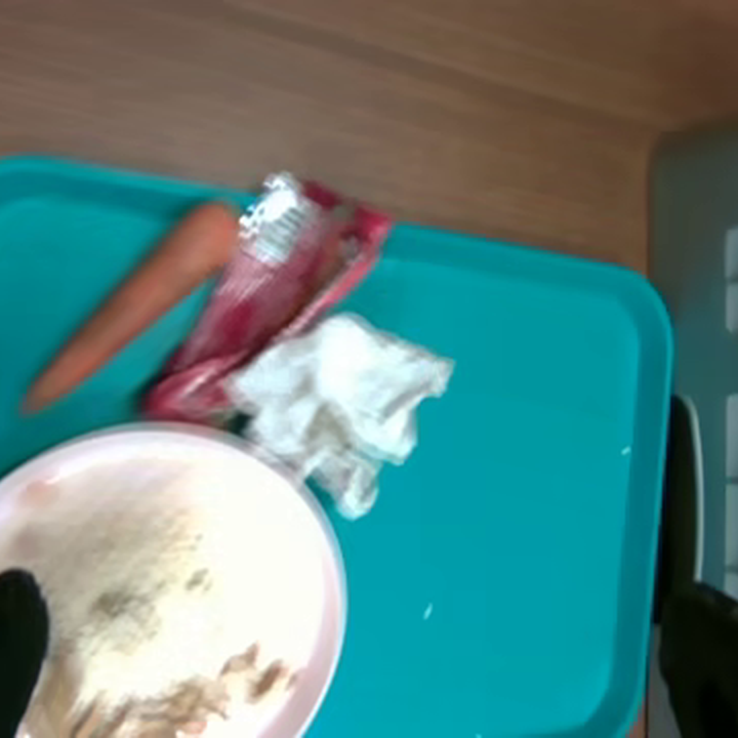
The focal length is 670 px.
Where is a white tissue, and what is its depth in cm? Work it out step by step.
Location: (335, 388)
Endpoints: (273, 347), (410, 447)
Span in the image = √((410 − 273)² + (447 − 347)²) = 170 px
Real span ≈ 7.6 cm
Distance = focal length × real span ÷ span in the image = 670 × 7.6 ÷ 170 = 30.0 cm
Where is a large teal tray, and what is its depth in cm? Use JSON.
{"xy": [499, 552], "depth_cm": 39.0}
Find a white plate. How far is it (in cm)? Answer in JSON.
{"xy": [124, 443], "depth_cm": 28.9}
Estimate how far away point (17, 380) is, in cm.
28.9
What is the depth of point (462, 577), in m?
0.38
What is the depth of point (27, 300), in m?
0.29
